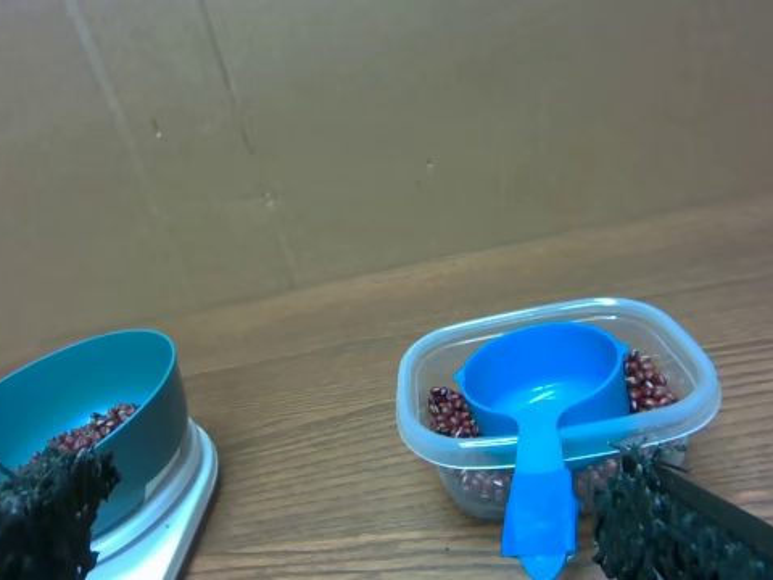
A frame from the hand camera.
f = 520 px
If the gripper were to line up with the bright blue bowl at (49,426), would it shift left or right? left
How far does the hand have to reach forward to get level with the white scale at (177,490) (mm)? roughly 175 mm
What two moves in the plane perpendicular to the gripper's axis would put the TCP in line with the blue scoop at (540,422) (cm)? 8.4 cm right, 8.7 cm down
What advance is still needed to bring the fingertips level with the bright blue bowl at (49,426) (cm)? roughly 24.1 cm
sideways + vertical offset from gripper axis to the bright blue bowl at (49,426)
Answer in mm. 236 mm left, 189 mm down
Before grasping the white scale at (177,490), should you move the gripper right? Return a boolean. false
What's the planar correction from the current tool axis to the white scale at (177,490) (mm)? 116 mm left, 184 mm down
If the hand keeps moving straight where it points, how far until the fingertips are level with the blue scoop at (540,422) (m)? roughly 0.123 m
